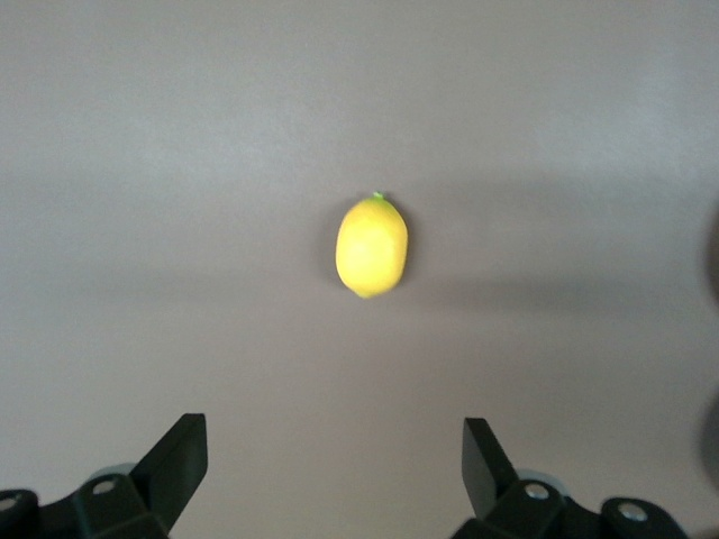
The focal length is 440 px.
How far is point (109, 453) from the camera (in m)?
0.502
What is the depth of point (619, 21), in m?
0.367
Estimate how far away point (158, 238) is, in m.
0.437
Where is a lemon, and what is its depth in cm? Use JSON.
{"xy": [371, 255], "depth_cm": 36.2}
